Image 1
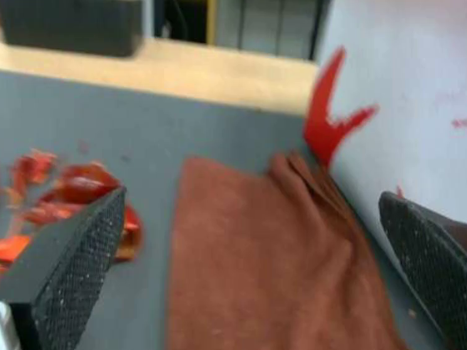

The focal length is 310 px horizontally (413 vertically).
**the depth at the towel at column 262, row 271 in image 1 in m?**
0.210 m, roughly.

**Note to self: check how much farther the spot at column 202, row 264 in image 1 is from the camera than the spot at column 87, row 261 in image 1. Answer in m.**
Estimated 0.121 m.

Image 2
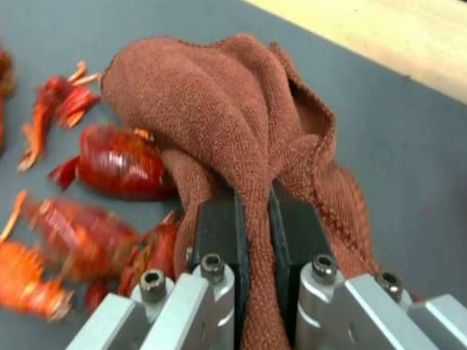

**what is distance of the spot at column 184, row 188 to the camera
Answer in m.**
Close to 0.132 m.

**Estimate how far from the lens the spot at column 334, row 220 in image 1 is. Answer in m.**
I'd estimate 0.249 m.

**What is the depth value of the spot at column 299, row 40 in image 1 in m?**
That's 2.752 m.

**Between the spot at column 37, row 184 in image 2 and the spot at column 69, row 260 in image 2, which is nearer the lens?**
Pretty sure it's the spot at column 69, row 260 in image 2.

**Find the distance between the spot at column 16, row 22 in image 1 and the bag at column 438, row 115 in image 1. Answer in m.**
0.627 m

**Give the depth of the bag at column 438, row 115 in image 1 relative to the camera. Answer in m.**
I'd estimate 0.183 m.

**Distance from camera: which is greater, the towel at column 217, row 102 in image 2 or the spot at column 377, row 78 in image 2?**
It would be the spot at column 377, row 78 in image 2.

